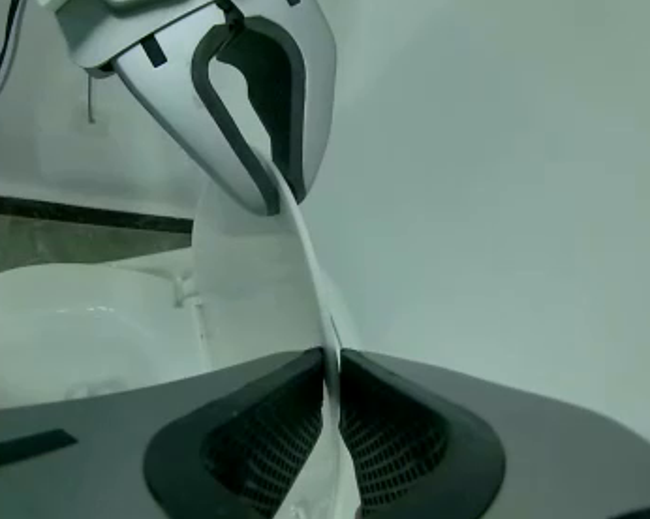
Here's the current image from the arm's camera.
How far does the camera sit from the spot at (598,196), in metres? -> 0.361 m
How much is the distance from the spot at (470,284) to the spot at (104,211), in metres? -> 1.013 m
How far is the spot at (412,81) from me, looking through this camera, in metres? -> 0.609 m
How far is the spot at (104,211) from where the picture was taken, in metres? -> 0.744 m
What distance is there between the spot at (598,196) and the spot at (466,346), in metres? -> 0.376 m
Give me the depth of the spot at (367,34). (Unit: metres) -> 0.526 m
